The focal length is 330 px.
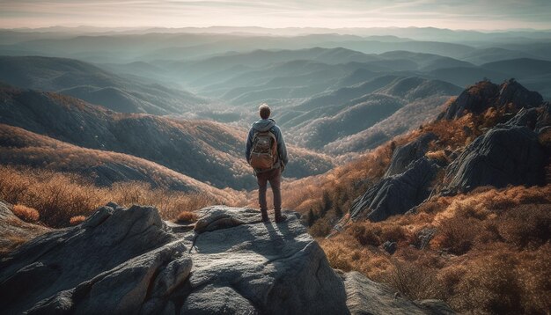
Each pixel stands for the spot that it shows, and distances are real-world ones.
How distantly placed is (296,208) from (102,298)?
27.9 m

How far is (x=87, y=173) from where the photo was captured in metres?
46.4

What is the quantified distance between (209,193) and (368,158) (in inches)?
1266

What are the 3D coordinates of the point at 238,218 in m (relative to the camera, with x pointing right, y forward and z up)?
(-1.06, 9.39, -1.73)

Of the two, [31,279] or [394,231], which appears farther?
[394,231]

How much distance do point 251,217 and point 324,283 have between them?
11.5 feet

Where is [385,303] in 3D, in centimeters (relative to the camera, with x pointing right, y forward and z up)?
(234, 710, -311)

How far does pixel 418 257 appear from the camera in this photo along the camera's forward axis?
475 inches

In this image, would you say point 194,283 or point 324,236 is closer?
point 194,283

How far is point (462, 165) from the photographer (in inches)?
727

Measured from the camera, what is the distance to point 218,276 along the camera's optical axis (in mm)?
6180

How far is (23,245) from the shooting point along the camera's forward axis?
26.9 feet

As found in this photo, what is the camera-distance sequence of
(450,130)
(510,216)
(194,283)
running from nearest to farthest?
(194,283)
(510,216)
(450,130)

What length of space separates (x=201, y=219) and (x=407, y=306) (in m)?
5.53

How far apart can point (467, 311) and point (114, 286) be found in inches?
288

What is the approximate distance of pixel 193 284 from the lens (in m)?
5.94

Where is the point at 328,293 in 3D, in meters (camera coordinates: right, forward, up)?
(1.04, 6.48, -2.66)

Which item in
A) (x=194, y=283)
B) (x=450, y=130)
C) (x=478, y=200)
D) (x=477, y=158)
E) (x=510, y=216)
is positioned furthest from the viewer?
(x=450, y=130)

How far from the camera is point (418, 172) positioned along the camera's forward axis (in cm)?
2086

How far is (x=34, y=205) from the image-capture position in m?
12.4

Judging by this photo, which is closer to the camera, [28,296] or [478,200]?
[28,296]

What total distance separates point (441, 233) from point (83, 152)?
5591cm

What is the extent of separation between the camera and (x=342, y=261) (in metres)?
9.96
